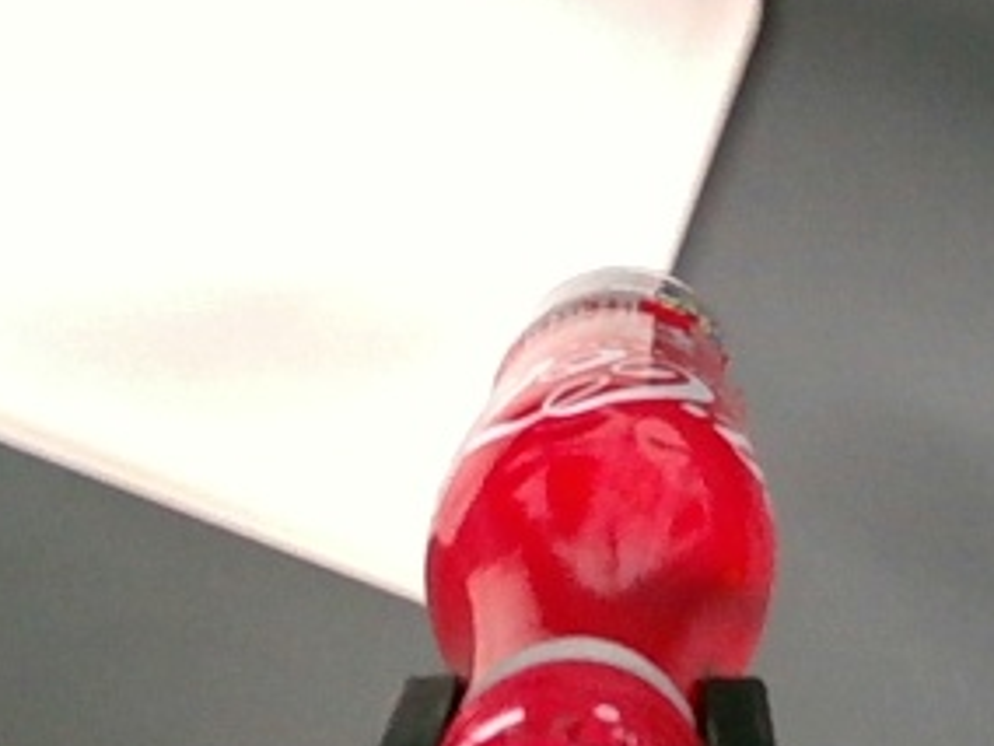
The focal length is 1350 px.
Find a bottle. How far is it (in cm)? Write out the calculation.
Pixel: (600, 569)
Opposite edges: (439, 635), (757, 635)
Size in the image = 757 - 439 = 318 px
Actual size ≈ 4.1 cm
Depth = focal length * actual size / size in the image = 1350 * 4.1 / 318 = 17.4 cm
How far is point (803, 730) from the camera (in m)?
0.49
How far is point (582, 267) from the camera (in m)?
0.48
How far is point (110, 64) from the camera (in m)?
0.49
